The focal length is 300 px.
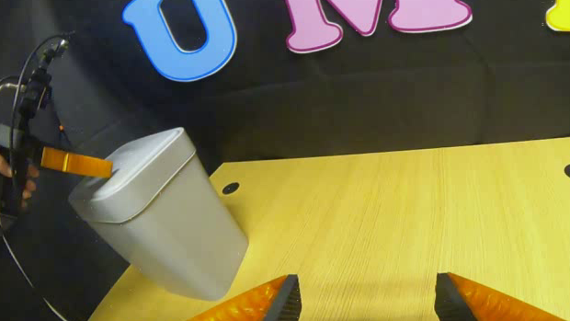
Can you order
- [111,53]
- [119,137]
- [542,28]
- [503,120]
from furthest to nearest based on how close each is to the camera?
1. [119,137]
2. [111,53]
3. [503,120]
4. [542,28]

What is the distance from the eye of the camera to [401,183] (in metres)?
0.565

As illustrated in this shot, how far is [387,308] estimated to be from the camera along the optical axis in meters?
0.349

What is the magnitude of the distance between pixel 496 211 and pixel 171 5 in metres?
0.841

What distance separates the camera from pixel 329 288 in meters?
0.422

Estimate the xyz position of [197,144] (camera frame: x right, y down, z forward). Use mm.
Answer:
(-274, -53, 883)

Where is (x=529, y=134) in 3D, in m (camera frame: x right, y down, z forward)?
(0.532, -0.065, 0.483)

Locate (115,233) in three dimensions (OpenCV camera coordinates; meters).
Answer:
(-0.277, 0.127, 0.400)

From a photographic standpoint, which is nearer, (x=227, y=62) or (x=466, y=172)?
(x=466, y=172)

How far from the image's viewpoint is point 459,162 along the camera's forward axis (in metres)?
0.546

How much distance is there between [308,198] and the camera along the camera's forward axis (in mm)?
641

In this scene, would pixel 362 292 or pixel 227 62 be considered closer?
pixel 362 292

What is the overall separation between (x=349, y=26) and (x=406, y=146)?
337 mm

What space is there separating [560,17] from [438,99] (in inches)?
13.07

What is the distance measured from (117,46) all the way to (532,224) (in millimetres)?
1093

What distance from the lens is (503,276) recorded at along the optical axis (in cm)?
30.2

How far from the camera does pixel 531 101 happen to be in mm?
431

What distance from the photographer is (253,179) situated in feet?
2.599

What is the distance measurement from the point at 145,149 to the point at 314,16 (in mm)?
403

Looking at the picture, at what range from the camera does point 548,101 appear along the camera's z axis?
1.350 ft

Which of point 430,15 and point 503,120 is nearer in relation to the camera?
point 430,15

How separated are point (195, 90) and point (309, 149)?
349 mm

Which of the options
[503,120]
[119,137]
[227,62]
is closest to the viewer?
[503,120]
